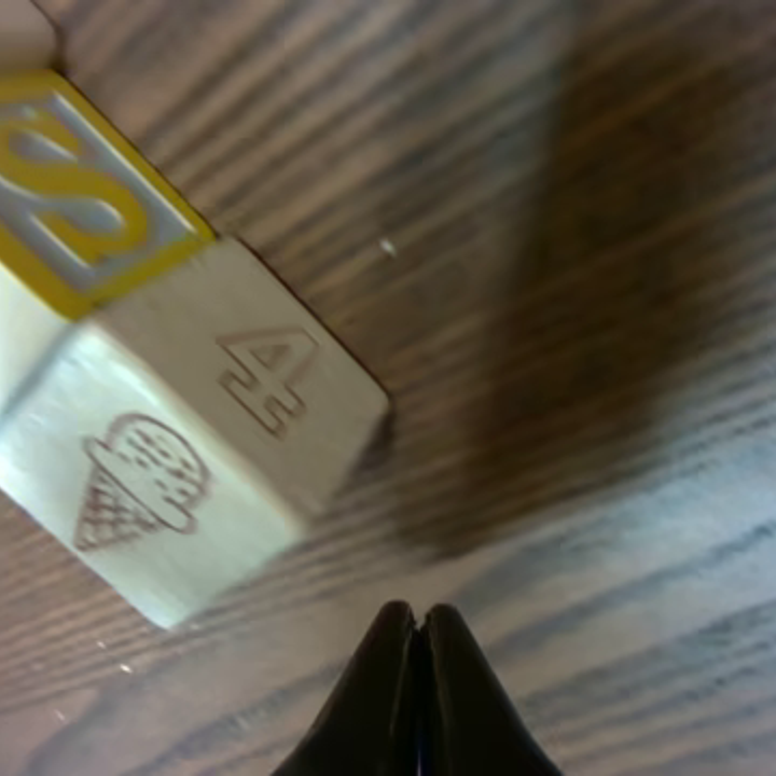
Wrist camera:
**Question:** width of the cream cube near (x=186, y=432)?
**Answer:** 40 millimeters

